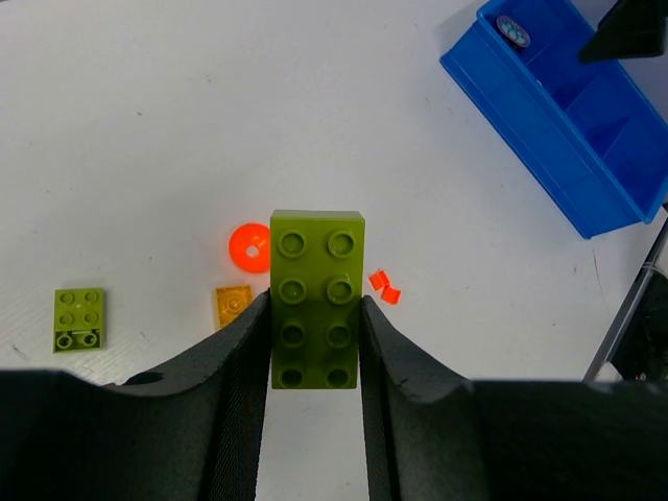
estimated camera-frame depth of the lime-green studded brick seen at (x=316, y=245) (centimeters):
13.5
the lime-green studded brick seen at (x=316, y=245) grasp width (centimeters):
2.9
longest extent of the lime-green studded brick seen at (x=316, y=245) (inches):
2.4
